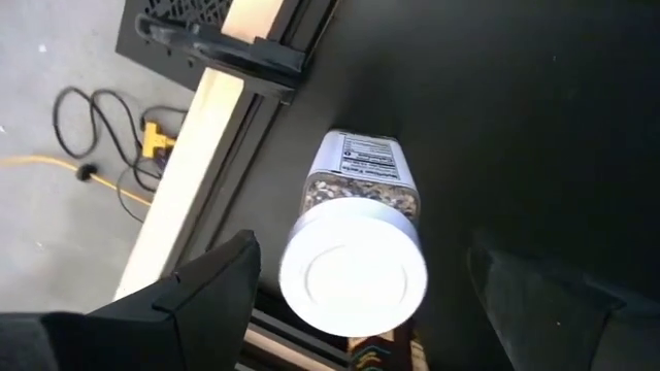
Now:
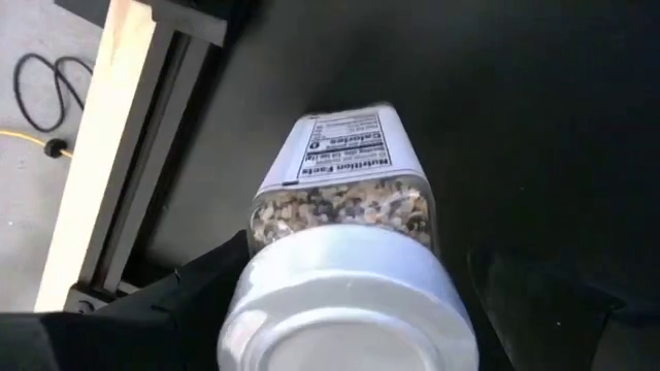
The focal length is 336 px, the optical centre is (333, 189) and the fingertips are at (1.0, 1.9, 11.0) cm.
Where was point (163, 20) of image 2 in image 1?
[249, 89]
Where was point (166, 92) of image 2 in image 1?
[243, 131]
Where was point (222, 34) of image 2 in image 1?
[290, 98]
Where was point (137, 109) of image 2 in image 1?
[224, 143]
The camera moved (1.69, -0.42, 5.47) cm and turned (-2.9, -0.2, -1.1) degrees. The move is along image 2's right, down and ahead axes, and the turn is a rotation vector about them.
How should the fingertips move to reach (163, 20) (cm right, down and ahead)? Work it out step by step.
Same point in image 1: (249, 89)
Lens distortion: small
Without the rotation = (249, 89) rotated by (2.9, 0.2, 1.1) degrees = (251, 69)
Parallax in x = 251 − 163 = 88 px
Pixels from centre = 251 − 333 = -82 px
Depth = (focal length × move right − pixels from centre × move ahead) ÷ parallax = (336 × 1.69 − (-82) × 5.47) ÷ 88 = (567.84 − (-448.54)) ÷ 88 = 1016.38 ÷ 88 = 11.5 cm
Right of the camera = (x − centre x) × depth ÷ focal length = (163 − 333) × 11.5 ÷ 336 = -5.8 cm
Down from the camera = (y − centre y) × depth ÷ focal length = (20 − 189) × 11.5 ÷ 336 = -5.8 cm
From the fingertips = (right, down, depth) − fingertips = (-5.8, -5.8, 11.5) − (1.0, 1.9, 11.0) = (-6.8, -7.7, 0.5) cm
Is that point where the fingertips would close? no
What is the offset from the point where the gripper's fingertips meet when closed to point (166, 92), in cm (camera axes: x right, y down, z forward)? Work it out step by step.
Same point in image 1: (243, 131)
Lens distortion: small
Without the rotation = (243, 131) rotated by (2.9, 0.2, 1.1) degrees = (245, 112)
Parallax in x = 245 − 166 = 79 px
Pixels from centre = 245 − 333 = -88 px
Depth = (focal length × move right − pixels from centre × move ahead) ÷ parallax = (336 × 1.69 − (-88) × 5.47) ÷ 79 = (567.84 − (-481.36)) ÷ 79 = 1049.2 ÷ 79 = 13.3 cm
Right of the camera = (x − centre x) × depth ÷ focal length = (166 − 333) × 13.3 ÷ 336 = -6.6 cm
Down from the camera = (y − centre y) × depth ÷ focal length = (92 − 189) × 13.3 ÷ 336 = -3.8 cm
From the fingertips = (right, down, depth) − fingertips = (-6.6, -3.8, 13.3) − (1.0, 1.9, 11.0) = (-7.6, -5.7, 2.3) cm
Is that point where the fingertips would close? no
